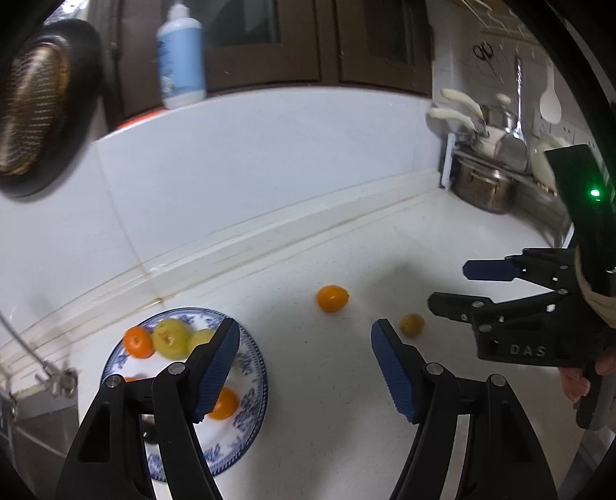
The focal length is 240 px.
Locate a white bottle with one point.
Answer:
(181, 58)

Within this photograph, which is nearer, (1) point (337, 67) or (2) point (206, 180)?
(2) point (206, 180)

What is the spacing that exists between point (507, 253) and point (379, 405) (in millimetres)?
374

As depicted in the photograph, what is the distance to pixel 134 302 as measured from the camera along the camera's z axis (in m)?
0.276

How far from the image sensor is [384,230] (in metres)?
0.402

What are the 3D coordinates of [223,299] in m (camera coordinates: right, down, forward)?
(-0.108, 0.052, 0.298)

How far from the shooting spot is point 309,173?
1.147 ft

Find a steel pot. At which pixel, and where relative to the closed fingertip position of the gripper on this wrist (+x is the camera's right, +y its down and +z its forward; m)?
(483, 187), offset (0.424, -0.209, 0.293)

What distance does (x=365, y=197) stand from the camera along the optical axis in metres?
0.423

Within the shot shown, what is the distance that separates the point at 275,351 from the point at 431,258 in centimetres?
26.9

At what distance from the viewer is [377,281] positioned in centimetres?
30.4

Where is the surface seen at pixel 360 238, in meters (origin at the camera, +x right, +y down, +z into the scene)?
(0.093, -0.037, 0.388)

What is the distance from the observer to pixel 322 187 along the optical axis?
37.8cm

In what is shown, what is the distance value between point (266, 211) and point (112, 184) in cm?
22.4

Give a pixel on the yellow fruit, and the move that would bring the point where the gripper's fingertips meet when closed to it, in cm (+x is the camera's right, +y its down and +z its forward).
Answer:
[411, 325], offset (11.2, 3.4, 9.4)

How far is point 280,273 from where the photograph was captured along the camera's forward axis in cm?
33.2

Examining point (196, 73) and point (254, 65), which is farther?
point (254, 65)

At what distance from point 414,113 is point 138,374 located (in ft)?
2.121

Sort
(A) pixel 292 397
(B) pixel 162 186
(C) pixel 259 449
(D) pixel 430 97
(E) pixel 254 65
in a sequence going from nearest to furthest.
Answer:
(C) pixel 259 449 → (A) pixel 292 397 → (B) pixel 162 186 → (E) pixel 254 65 → (D) pixel 430 97

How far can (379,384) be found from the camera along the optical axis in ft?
0.634
